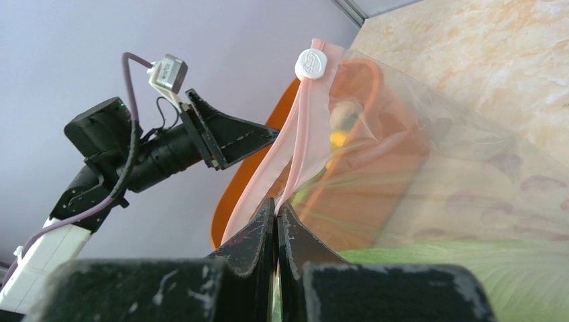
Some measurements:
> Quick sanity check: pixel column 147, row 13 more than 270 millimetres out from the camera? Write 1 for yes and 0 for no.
1
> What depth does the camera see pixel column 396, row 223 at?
Around 431 millimetres.
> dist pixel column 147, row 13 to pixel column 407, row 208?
Around 687 millimetres.
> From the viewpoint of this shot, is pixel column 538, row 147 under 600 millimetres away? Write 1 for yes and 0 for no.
1
